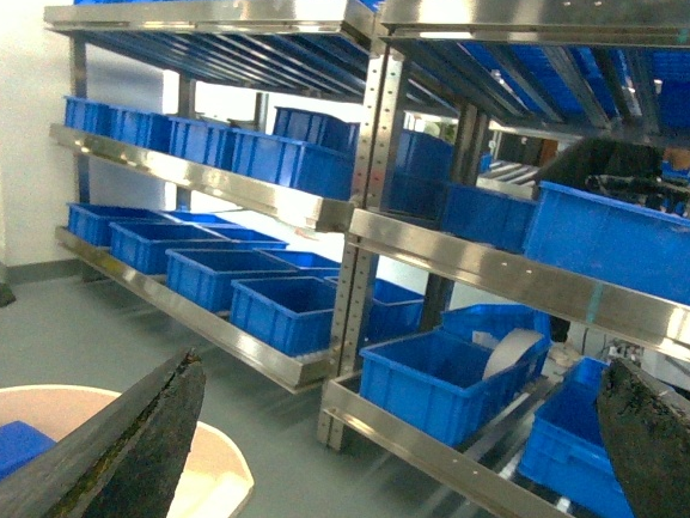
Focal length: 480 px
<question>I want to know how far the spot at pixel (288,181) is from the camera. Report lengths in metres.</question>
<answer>Approximately 1.336m</answer>
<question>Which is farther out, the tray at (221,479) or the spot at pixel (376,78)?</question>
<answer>The spot at pixel (376,78)</answer>
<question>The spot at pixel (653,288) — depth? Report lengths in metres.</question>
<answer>Approximately 1.030m</answer>
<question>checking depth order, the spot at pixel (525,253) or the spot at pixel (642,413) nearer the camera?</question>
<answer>The spot at pixel (642,413)</answer>
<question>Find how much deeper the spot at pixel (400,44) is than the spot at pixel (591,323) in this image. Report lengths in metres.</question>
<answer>Approximately 0.263m</answer>
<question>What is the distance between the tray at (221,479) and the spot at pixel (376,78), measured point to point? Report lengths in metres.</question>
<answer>Approximately 1.209m</answer>
